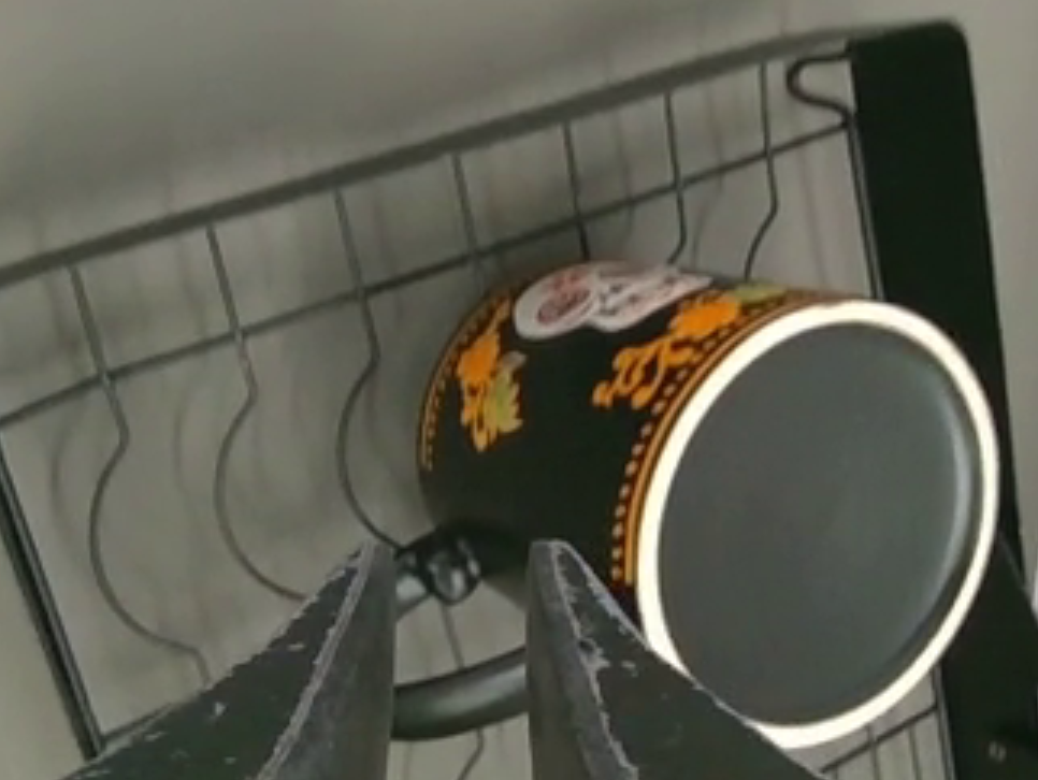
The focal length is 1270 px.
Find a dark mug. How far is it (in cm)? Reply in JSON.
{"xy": [765, 459], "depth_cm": 26.8}
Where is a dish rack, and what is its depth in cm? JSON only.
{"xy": [185, 388], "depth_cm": 33.1}
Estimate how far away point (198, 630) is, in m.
0.347
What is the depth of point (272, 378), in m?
0.340
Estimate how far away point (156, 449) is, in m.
0.332
